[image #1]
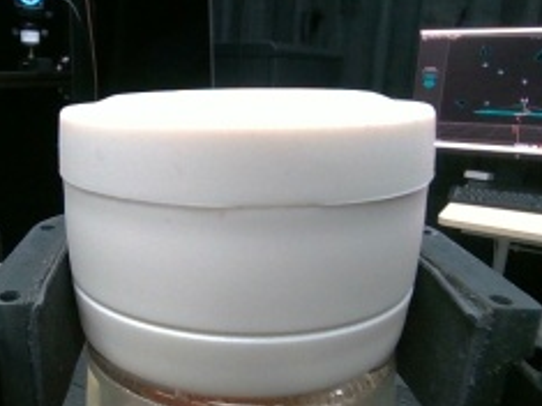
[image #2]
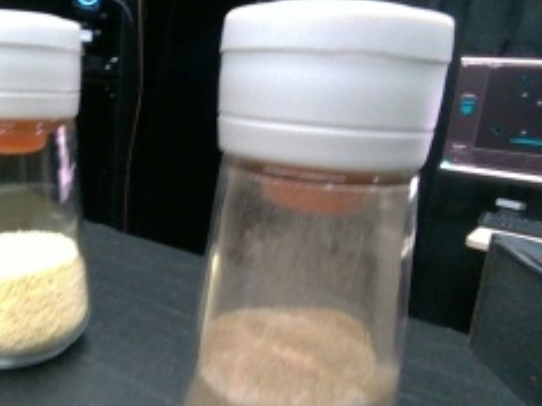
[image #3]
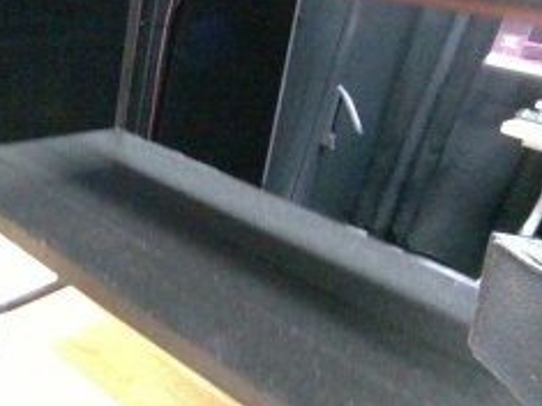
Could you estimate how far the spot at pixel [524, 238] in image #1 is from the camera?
1.49 m
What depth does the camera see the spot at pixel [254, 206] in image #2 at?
0.12 m
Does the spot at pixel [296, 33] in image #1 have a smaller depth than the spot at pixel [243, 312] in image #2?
no
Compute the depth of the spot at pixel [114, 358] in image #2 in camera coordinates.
0.20 m
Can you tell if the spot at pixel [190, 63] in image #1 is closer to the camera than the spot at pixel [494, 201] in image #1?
yes
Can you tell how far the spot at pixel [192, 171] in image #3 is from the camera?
0.40 m
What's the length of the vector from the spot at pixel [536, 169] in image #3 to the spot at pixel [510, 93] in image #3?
0.28 m
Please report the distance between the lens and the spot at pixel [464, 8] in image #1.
2.23 m
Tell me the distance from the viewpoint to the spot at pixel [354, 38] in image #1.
2.44 m
